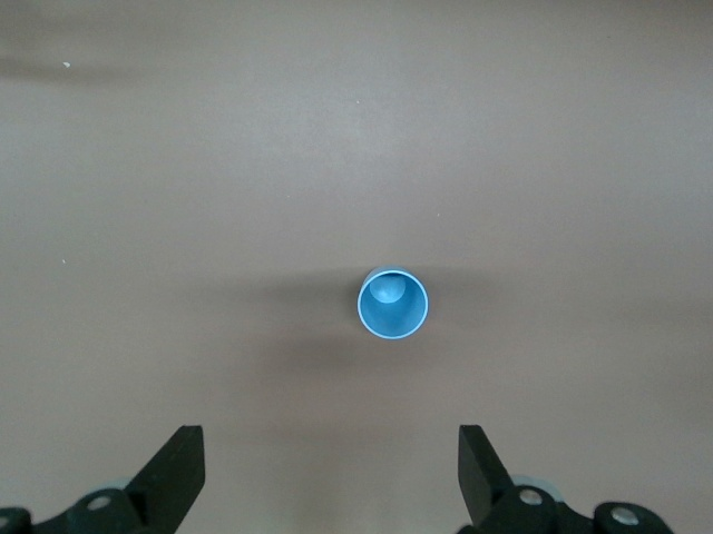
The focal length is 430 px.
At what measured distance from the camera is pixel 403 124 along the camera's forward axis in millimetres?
543

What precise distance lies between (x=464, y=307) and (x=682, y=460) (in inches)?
16.45

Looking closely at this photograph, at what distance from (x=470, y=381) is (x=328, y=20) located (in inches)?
20.02

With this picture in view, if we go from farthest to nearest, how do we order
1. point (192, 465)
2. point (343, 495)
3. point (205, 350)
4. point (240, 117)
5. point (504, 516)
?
1. point (343, 495)
2. point (205, 350)
3. point (240, 117)
4. point (192, 465)
5. point (504, 516)

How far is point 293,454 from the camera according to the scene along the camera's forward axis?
2.072ft

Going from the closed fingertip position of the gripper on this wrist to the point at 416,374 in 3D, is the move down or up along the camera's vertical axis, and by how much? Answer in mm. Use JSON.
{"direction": "down", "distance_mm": 83}

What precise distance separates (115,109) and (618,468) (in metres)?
0.863

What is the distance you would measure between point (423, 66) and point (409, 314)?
0.307 metres

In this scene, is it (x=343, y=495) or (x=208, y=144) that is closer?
(x=208, y=144)

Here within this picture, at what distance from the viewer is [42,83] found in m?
0.526

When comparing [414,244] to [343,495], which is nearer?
[414,244]

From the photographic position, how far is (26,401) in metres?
0.607

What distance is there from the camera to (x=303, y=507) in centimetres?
65.0

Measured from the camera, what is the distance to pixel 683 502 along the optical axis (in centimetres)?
65.8

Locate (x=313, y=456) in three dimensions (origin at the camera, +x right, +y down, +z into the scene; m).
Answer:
(-0.068, 0.272, 0.633)

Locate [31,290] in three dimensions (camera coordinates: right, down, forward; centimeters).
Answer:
(-44.2, 2.6, 57.7)

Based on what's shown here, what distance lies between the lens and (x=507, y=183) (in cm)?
55.9

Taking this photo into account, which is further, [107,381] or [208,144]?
[107,381]

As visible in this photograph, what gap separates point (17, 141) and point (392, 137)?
47.3 cm

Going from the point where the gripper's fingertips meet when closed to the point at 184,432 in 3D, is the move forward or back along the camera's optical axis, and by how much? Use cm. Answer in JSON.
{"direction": "back", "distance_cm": 2.3}

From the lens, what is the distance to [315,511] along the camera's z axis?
0.651 meters

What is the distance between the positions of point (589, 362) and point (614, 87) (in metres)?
0.368

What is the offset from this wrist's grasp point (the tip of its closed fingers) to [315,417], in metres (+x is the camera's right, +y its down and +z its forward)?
(-0.053, 0.148, 0.456)

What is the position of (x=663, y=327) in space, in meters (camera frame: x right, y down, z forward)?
(0.427, 0.079, 0.602)

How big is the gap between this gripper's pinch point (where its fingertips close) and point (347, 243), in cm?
41.9

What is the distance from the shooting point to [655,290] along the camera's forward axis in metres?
0.591

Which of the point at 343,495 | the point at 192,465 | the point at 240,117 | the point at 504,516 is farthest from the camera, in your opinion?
the point at 343,495
